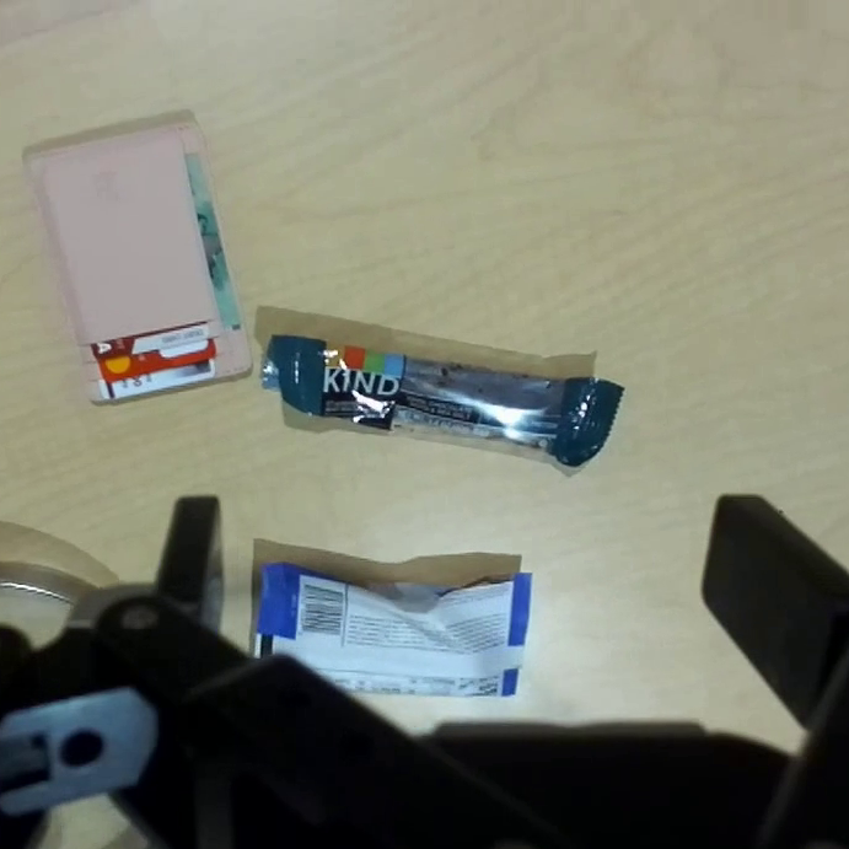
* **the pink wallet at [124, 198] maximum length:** 11 cm
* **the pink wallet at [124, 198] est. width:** 8 cm
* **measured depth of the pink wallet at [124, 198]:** 39 cm
